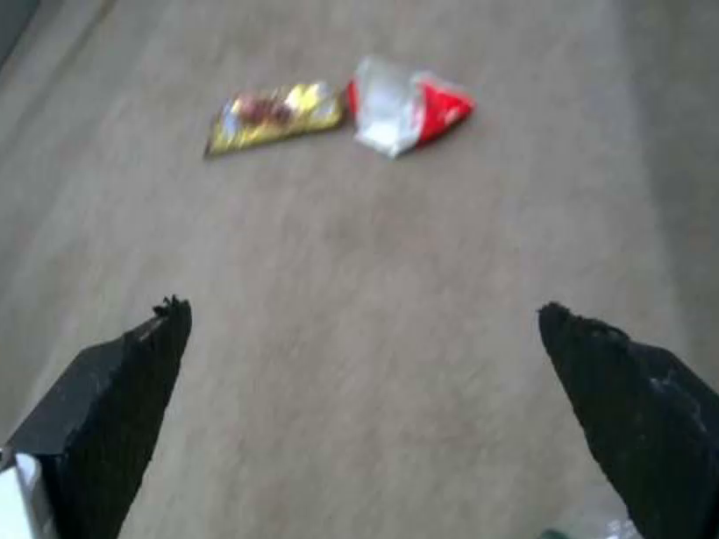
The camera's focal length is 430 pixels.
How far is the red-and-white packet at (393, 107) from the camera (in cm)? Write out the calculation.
Real span ≈ 13.8 cm
Opposite edges: (347, 87), (446, 131)
Apparent span = √((446 - 347)² + (131 - 87)²) = 108 px
Distance = focal length · real span / apparent span = 430 · 13.8 / 108 = 54.9 cm
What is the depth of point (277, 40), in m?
0.726
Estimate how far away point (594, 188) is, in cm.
45.3
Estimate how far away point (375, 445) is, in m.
0.376
